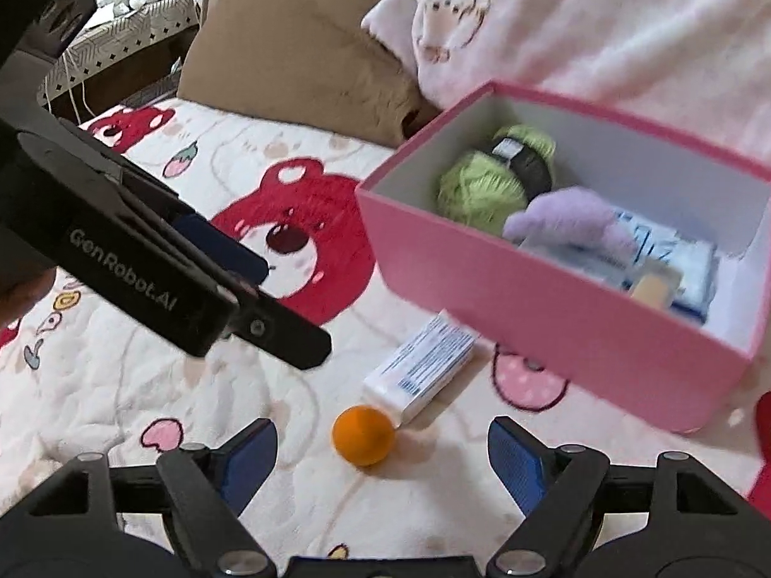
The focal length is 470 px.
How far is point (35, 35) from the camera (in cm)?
9.7
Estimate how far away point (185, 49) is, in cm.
126.2
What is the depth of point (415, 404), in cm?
31.1
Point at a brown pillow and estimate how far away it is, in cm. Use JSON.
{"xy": [311, 42], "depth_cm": 54.7}
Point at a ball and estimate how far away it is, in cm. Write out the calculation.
Location: (363, 435)
Endpoints: (339, 416), (387, 455)
Size in the image = √((387 - 339)² + (455 - 416)²) = 62 px
Real size ≈ 3.9 cm
Depth = focal length × real size / size in the image = 470 × 3.9 / 62 = 29.6 cm
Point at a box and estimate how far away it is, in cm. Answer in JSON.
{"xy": [564, 313], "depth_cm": 26.7}
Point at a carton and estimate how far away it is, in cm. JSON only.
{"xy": [425, 364], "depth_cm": 32.3}
